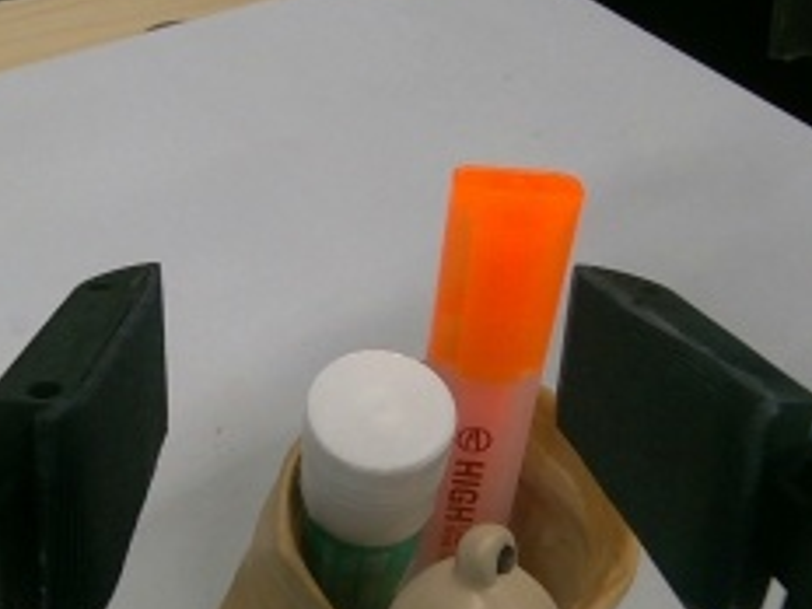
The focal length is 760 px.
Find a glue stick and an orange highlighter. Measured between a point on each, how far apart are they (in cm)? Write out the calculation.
Glue stick: at (379, 407), depth ~ 12.6 cm
Orange highlighter: at (512, 204), depth ~ 13.6 cm
Gap in the image plane ~ 4.3 cm
Depth gap = 13.6 - 12.6 = 1.0 cm
Straight-line distance = sqrt(gap in the image plane**2 + depth gap**2) = sqrt(4.3**2 + 1.0**2) = 4.4 cm
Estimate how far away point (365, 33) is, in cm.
42.0
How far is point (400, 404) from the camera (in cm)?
12.7
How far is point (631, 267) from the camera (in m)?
0.323
